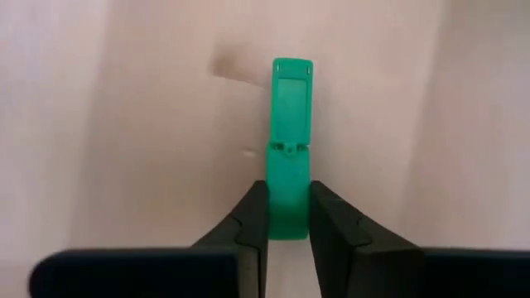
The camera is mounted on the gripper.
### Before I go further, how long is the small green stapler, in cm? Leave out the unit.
6.7

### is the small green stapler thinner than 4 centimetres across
yes

